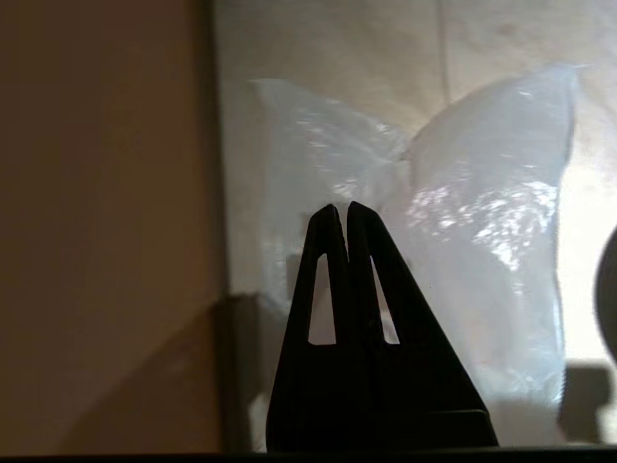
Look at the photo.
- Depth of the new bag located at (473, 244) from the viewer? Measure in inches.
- ~19.1 inches
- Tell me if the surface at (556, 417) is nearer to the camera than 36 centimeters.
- No
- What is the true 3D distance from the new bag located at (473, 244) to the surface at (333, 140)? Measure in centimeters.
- ~21.3 centimeters
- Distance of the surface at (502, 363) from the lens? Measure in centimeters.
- ~46.7 centimeters
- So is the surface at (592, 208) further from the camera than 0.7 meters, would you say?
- No
